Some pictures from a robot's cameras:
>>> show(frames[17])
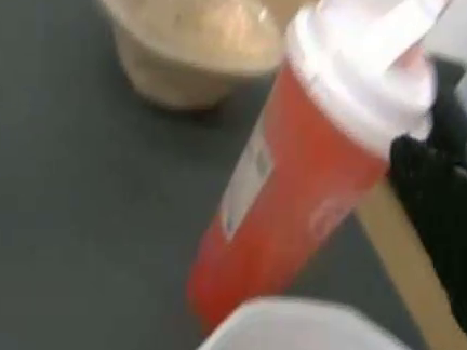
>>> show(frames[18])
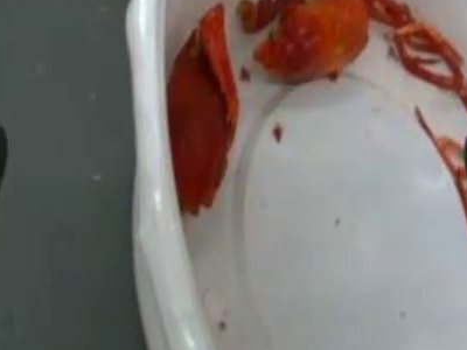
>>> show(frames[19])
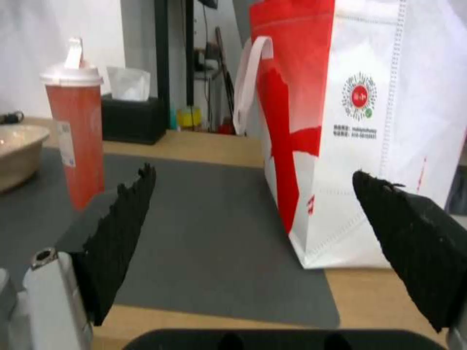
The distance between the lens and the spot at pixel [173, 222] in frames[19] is 0.430 meters.
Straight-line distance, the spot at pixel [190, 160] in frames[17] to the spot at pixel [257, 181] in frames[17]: 0.166 meters.
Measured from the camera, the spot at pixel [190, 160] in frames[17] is 0.476 meters away.
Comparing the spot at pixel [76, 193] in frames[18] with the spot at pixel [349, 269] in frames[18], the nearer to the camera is the spot at pixel [76, 193] in frames[18].
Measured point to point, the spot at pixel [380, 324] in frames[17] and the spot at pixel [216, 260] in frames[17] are 0.201 meters apart.
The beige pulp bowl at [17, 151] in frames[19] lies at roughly 0.441 meters from the camera.
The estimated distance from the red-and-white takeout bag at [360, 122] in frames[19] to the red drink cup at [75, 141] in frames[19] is 0.435 meters.
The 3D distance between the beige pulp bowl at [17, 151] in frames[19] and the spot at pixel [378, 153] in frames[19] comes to 0.616 meters.
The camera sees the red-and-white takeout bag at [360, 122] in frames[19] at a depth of 0.307 meters.
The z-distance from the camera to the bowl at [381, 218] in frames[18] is 0.241 meters.
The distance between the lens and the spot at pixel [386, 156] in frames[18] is 0.249 meters.
